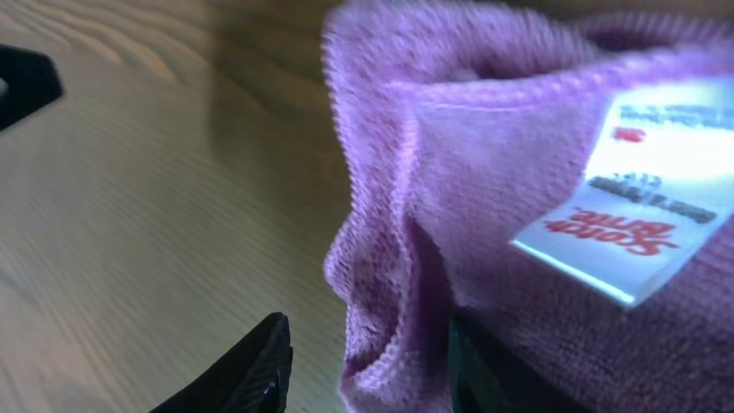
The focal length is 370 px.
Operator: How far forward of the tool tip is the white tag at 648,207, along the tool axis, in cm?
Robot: The white tag at 648,207: 1.4 cm.
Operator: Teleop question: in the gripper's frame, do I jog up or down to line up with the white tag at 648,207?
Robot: To aim directly at the white tag at 648,207, the end effector must shift, in its own frame, up.
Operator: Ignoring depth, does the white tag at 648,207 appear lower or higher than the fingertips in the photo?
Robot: The white tag at 648,207 is higher in the photo.
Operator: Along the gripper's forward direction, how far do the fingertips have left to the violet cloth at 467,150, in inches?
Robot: 1.4 in forward.
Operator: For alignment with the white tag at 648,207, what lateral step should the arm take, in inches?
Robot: Should be 2.8 in to the right.
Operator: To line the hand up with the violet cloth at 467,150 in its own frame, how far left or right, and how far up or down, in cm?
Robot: Shift 3.1 cm to the right and 4.0 cm up.
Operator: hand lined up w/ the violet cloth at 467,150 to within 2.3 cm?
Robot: No
